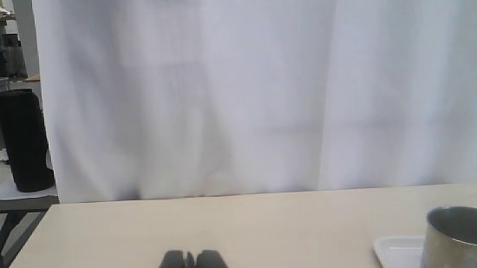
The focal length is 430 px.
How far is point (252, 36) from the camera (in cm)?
58.1
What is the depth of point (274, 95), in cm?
61.8
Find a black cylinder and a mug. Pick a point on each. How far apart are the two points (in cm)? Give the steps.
Black cylinder: at (22, 140), depth ≈ 73.7 cm
Mug: at (451, 259), depth ≈ 40.2 cm
Offset across the image ≈ 55.6 cm
Depth offset = 73.7 - 40.2 = 33.5 cm
Total distance = √(offset across the image² + depth offset²) = √(55.6² + 33.5²) = 64.9 cm
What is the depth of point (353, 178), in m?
0.683
